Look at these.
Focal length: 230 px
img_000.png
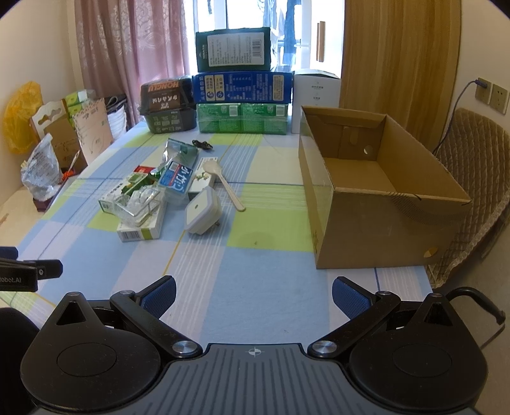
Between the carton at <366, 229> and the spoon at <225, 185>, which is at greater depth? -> spoon
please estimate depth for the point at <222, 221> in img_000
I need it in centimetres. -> 39.6
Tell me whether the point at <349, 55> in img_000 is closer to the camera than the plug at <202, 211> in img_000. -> No
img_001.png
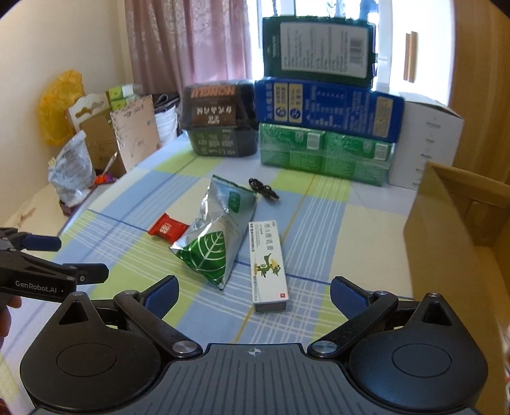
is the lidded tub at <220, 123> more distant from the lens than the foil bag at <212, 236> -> Yes
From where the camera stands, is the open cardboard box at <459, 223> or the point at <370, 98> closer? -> open cardboard box at <459, 223>
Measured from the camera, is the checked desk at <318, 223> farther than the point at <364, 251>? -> Yes
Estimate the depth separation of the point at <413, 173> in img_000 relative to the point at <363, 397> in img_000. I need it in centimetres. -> 33.8
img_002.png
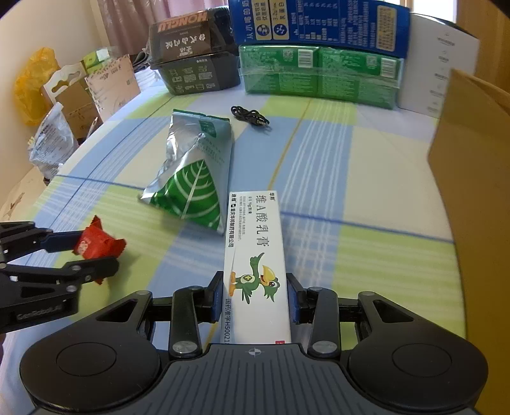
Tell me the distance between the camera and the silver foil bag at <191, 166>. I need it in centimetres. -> 21.2
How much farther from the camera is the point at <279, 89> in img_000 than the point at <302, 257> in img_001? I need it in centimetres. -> 25.2
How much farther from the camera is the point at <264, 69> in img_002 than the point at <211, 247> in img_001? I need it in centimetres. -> 4.5
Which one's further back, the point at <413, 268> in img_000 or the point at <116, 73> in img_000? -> point at <116, 73> in img_000
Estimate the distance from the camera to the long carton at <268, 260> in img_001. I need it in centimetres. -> 27.9
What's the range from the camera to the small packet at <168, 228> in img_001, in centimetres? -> 33.9
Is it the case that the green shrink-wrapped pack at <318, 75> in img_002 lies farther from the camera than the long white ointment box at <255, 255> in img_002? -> Yes
